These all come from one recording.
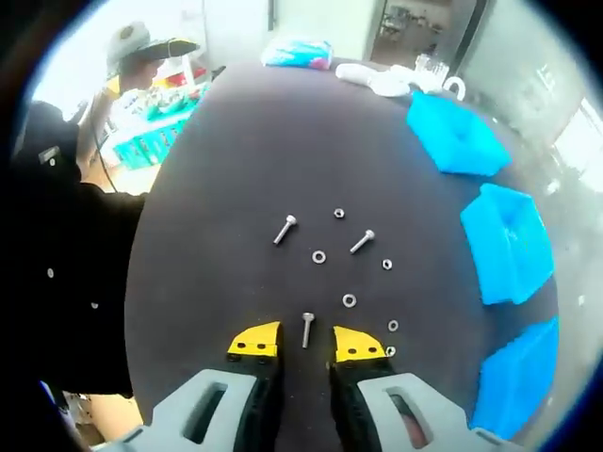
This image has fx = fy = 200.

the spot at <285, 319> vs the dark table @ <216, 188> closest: The spot at <285, 319>.
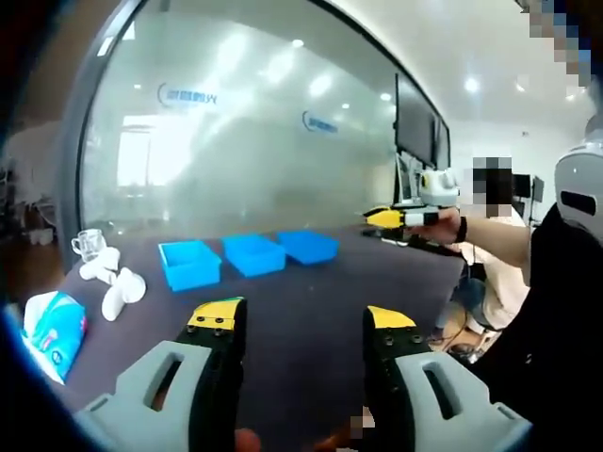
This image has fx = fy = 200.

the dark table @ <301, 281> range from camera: 41.8 centimeters.
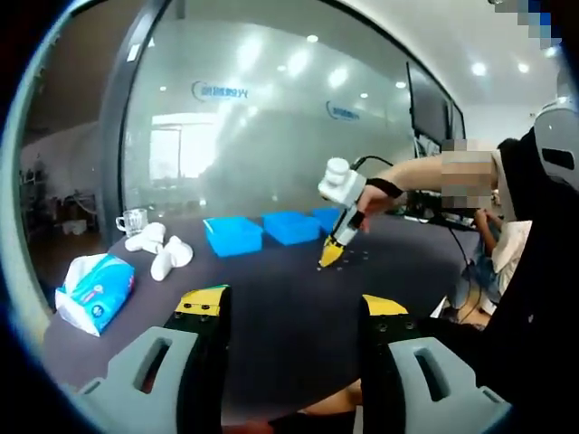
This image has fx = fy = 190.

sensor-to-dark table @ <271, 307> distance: 23.8 centimeters.
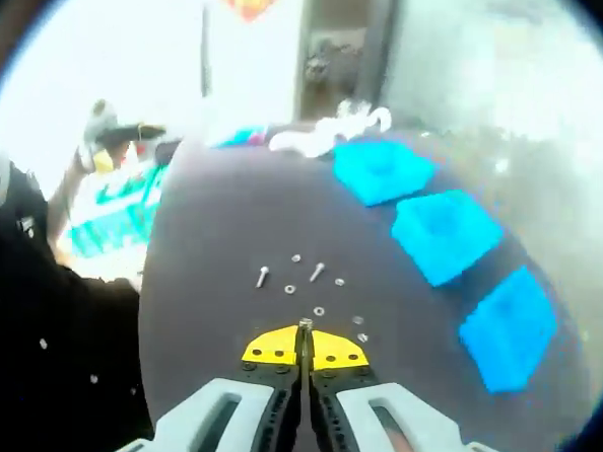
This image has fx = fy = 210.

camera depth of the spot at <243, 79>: 126.4 centimeters.
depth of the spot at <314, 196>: 34.1 centimeters.
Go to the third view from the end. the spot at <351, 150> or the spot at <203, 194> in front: The spot at <203, 194>.
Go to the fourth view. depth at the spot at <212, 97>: 130.4 centimeters.
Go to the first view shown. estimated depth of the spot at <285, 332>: 12.5 centimeters.
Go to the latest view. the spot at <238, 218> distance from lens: 29.5 centimeters.
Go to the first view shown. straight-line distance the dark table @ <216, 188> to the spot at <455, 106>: 36.7 centimeters.
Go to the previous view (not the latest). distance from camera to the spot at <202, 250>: 41.7 centimeters.
